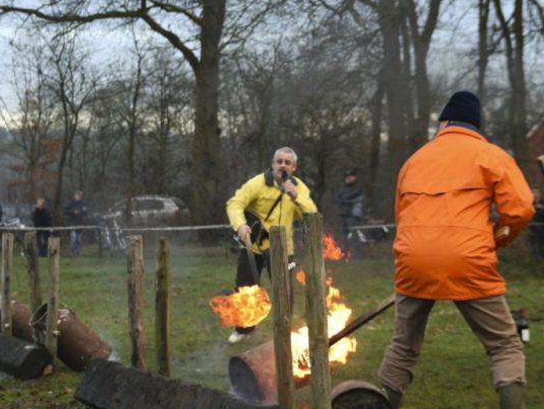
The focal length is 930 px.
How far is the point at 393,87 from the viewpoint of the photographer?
863 inches

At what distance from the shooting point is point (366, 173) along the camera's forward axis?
1236 inches

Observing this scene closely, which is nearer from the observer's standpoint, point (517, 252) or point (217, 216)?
point (517, 252)

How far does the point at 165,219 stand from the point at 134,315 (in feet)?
59.4

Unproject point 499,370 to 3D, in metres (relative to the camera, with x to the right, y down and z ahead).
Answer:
(1.39, 1.01, 5.71)

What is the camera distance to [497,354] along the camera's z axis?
5.75 m

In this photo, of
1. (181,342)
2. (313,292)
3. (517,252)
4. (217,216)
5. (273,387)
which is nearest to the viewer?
(313,292)

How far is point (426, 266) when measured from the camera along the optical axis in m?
5.61

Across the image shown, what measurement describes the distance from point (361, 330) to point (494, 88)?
18904mm

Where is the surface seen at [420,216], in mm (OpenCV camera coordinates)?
(905, 71, 5690)

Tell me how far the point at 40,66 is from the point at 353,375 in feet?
83.9

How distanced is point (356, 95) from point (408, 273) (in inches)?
782

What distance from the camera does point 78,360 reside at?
864 centimetres

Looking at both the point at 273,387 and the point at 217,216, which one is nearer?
the point at 273,387

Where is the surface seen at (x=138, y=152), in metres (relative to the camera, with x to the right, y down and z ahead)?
(-4.38, -1.70, 30.31)

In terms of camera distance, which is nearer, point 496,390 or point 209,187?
point 496,390

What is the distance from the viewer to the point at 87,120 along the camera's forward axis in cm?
3252

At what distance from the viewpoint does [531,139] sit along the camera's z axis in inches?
1153

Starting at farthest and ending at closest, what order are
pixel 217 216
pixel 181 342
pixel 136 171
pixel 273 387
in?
pixel 136 171, pixel 217 216, pixel 181 342, pixel 273 387

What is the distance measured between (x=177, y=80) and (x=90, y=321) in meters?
18.2

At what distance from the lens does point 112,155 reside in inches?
1288

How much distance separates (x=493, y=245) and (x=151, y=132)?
2530 centimetres

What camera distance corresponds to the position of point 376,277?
1745cm
